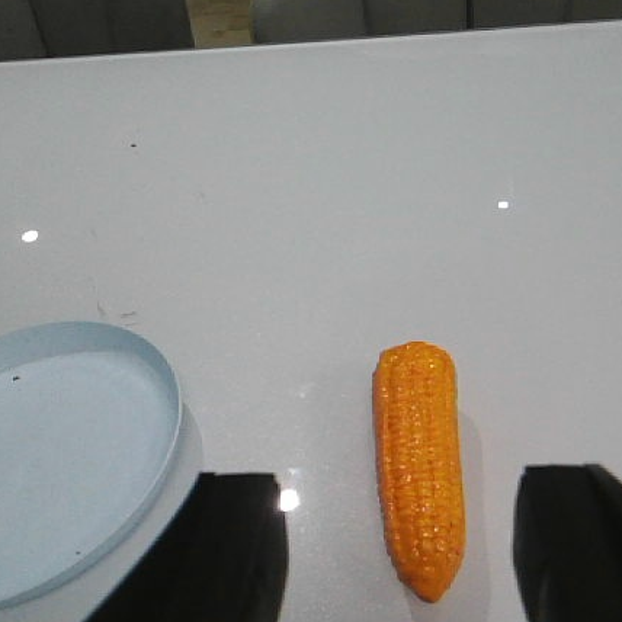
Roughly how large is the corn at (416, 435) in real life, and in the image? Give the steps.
True size ≈ 13.1 cm
Edges: (411, 343), (427, 600)
Apparent size = √((427 − 411)² + (600 − 343)²) = 257 px
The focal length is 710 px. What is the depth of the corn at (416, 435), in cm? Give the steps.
Depth = focal length × true size ÷ apparent size = 710 × 13.1 ÷ 257 = 36.2 cm
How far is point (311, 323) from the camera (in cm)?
46.8
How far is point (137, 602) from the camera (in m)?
0.082
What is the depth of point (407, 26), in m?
0.886
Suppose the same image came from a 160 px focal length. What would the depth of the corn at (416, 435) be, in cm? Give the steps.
Depth = focal length × true size ÷ apparent size = 160 × 13.1 ÷ 257 = 8.2 cm
